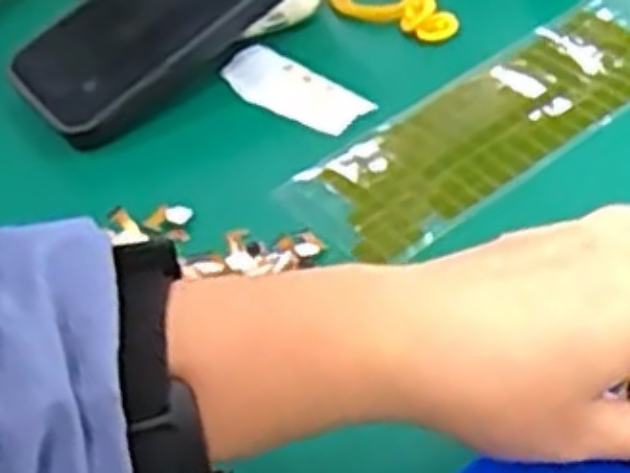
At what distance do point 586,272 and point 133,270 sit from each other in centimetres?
12.6

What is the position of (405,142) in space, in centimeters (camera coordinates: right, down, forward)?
(4.0, -4.2, 52.1)

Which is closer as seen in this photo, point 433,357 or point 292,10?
point 433,357

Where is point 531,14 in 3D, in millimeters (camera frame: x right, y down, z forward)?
(110, -112, 588)

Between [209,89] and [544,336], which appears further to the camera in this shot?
[209,89]

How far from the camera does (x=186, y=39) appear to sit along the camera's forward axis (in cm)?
54.0

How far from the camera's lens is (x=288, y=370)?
0.302 meters

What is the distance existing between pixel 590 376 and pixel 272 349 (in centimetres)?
9.0

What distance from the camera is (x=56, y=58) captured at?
563 millimetres

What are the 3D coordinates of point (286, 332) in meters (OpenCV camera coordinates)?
(-0.007, 0.025, 0.303)

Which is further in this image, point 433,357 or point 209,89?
point 209,89

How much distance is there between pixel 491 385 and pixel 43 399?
11.5 centimetres

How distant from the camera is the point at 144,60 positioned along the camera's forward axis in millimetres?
543

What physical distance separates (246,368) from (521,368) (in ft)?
0.244

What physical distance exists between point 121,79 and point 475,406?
0.290m

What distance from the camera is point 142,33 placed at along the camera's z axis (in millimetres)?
554

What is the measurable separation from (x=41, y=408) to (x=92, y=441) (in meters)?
0.017

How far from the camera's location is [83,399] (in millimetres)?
287

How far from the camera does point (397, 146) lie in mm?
521

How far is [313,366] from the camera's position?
0.302 m

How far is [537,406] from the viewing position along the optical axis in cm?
31.5
